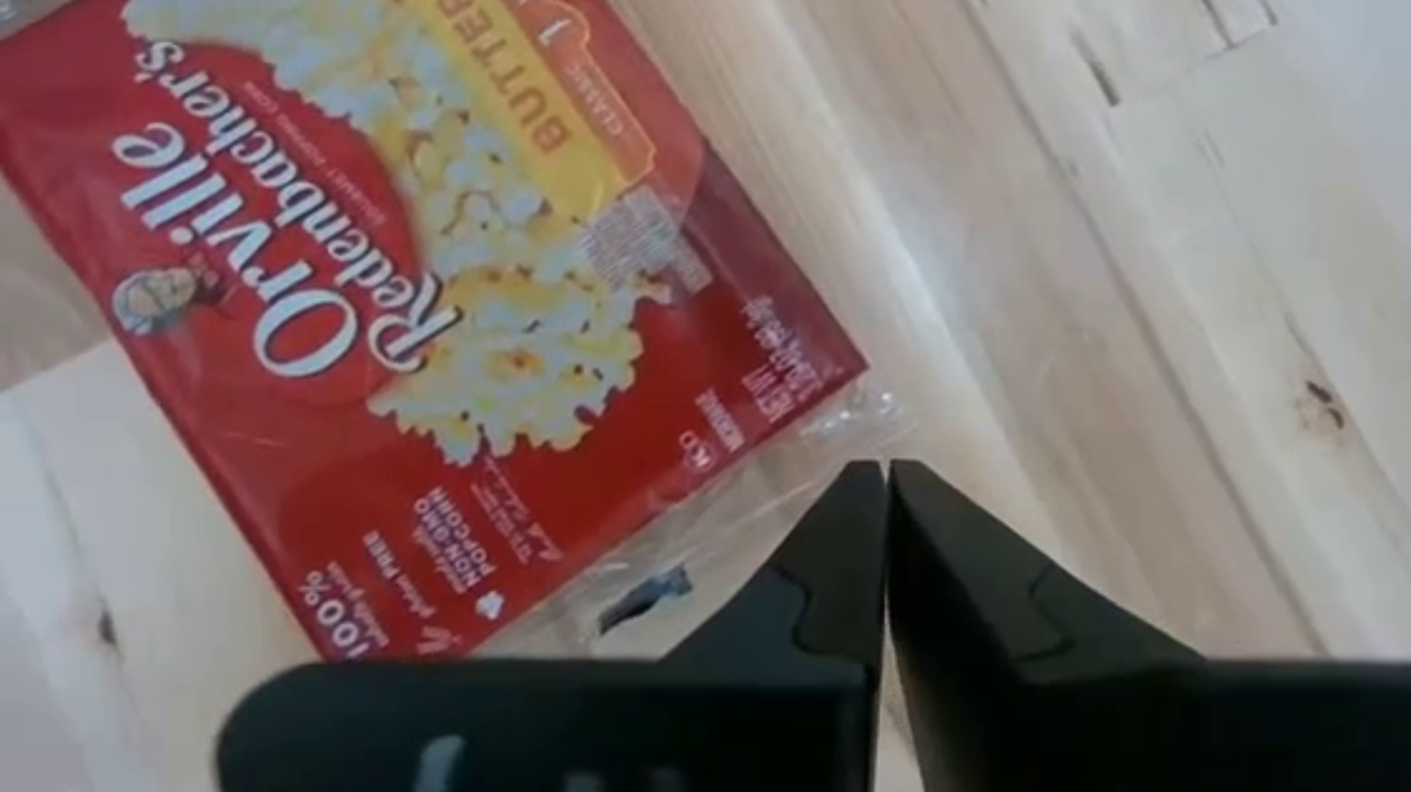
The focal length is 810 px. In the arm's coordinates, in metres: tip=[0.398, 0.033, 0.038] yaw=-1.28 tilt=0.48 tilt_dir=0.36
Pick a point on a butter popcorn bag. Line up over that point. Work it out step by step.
Butter popcorn bag: at (427, 254)
Going straight down, the gripper lands at: (868, 481)
Offset right in the image ≈ -0.074 m
Offset up in the image ≈ 0.038 m
Image right, in the arm's axes = (cos(yaw), sin(yaw)) = (cos(-1.28), sin(-1.28)) = (0.287, -0.958)
Image up, in the arm's axes = (-sin(yaw), cos(yaw)) = (0.958, 0.287)
Move = offset right * image right + offset up * image up = -0.074 * (0.287, -0.958) + 0.038 * (0.958, 0.287) = (0.015, 0.082) m
New position = tip + move = (0.398, 0.033) + (0.015, 0.082) = (0.413, 0.115) m
Length of the move = sqrt(0.015^2 + 0.082^2) = 0.083 m
Lined up before the move (within 0.02 m)? 0.083 >= 0.02, so no
